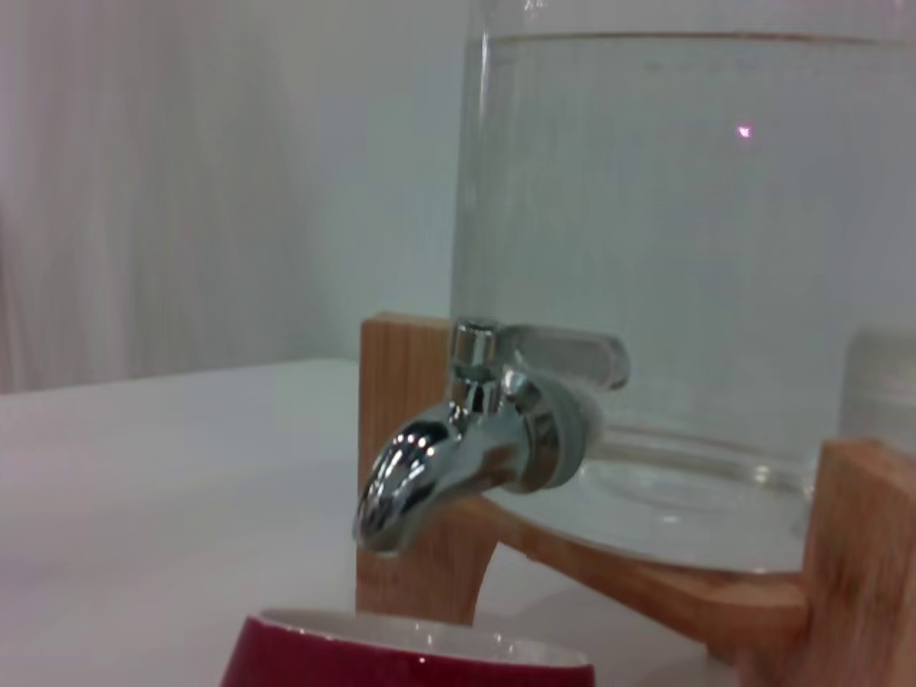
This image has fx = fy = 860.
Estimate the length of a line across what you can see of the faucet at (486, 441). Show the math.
Real size ≈ 4.2 cm
Edges: (429, 408), (559, 484)
Size in pixels = √((559 − 429)² + (484 − 408)²) = 151 px
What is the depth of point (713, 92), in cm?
20.4
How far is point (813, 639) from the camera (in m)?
0.214
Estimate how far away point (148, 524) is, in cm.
44.9
